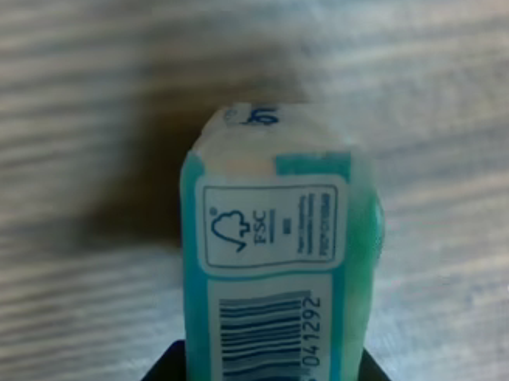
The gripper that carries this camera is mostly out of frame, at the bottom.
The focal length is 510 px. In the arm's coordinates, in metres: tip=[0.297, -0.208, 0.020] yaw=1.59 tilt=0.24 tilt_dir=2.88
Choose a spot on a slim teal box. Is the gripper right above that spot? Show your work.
Slim teal box: at (283, 298)
Spot straight below the gripper: (247, 369)
Error right in the image ≈ 0.003 m
Error up in the image ≈ 0.025 m
Image right, in the arm's axes = (cos(yaw), sin(yaw)) = (cos(1.59), sin(1.59)) = (-0.019, 1.000)
Image up, in the arm's axes = (-sin(yaw), cos(yaw)) = (-1.000, -0.019)
Move = error right · image right + error up · image up = 0.003 · (-0.019, 1.000) + 0.025 · (-1.000, -0.019) = (-0.025, 0.003) m
Target = tip + move = (0.297, -0.208) + (-0.025, 0.003) = (0.272, -0.205) m
Distance to move = √((-0.025)² + 0.003²) = 0.025 m
Lined up (within 0.02 m)? 0.025 ≥ 0.02, so no
